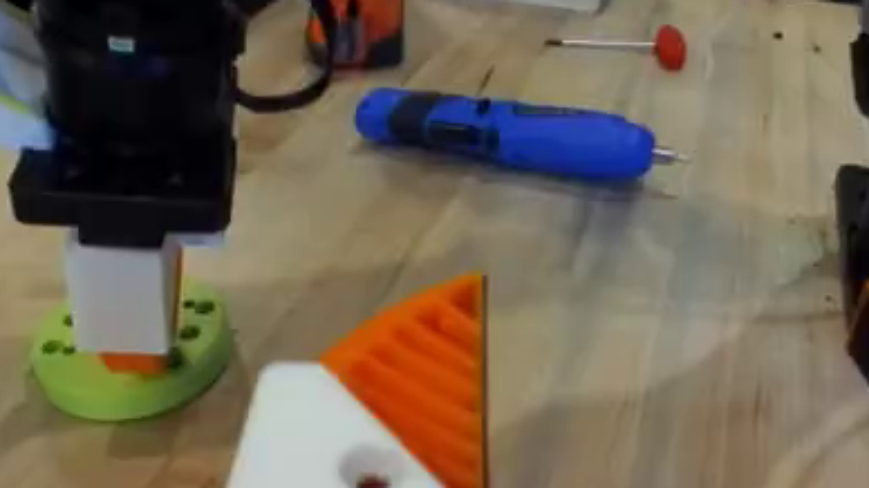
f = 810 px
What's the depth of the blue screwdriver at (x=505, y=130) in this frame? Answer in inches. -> approximately 21.2 in
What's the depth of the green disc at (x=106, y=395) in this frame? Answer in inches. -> approximately 14.1 in
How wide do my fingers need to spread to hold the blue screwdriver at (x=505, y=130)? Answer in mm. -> approximately 45 mm
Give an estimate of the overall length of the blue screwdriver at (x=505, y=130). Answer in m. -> approximately 0.208 m
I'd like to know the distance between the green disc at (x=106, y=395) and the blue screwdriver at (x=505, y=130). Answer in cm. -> approximately 29.6 cm
